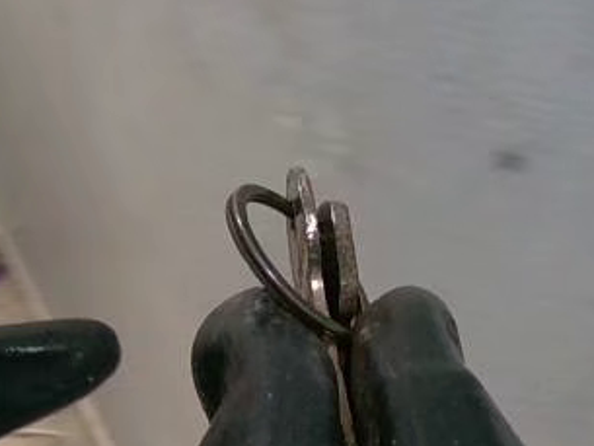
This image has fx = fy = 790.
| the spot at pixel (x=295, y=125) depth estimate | 36.6 cm |
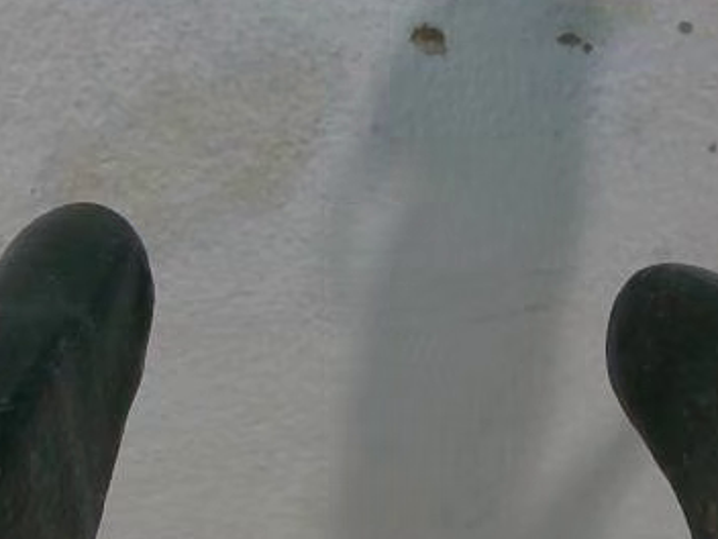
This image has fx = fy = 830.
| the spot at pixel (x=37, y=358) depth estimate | 6.8 cm |
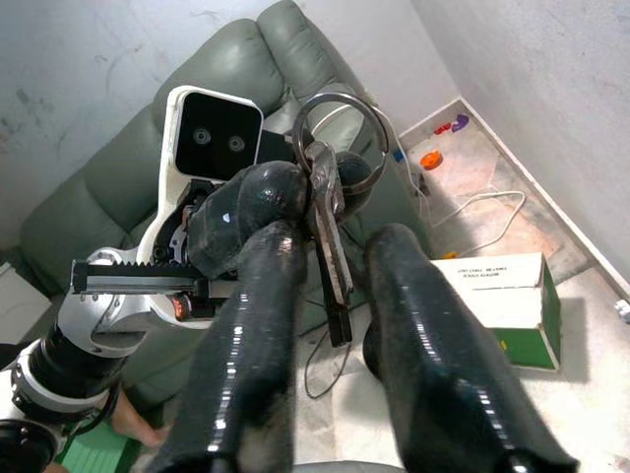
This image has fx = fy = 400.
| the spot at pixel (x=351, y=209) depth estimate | 13.5 cm |
